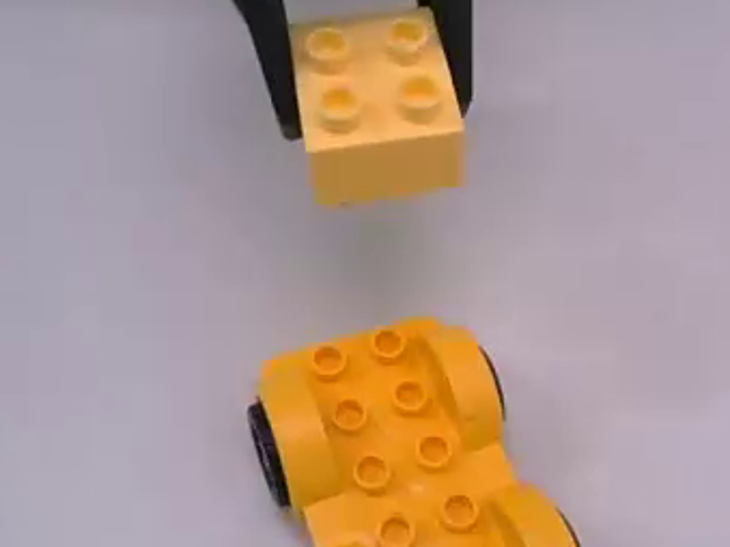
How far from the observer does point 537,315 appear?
0.26 metres

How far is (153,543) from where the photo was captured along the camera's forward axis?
211 mm

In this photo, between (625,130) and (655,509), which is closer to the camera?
(655,509)

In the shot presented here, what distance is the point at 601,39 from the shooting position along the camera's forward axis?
1.094 ft

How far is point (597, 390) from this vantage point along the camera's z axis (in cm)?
24.0

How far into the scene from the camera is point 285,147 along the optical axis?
29.2 cm

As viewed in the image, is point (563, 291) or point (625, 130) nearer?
point (563, 291)

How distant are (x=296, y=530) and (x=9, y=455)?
77 millimetres

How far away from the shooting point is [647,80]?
32.1 centimetres

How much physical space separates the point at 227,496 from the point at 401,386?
0.05 m

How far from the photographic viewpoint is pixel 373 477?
20.0 cm

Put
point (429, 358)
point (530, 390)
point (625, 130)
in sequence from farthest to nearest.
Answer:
1. point (625, 130)
2. point (530, 390)
3. point (429, 358)

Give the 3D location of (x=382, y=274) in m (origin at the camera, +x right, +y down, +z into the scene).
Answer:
(0.006, 0.001, 0.262)

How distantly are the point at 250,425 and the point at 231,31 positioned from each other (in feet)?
0.56

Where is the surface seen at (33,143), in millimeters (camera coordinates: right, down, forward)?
(-107, -42, 288)

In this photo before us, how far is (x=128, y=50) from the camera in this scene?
0.32 metres

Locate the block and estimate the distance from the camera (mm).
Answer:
(380,110), 176 mm

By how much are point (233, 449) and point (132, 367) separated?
0.126ft
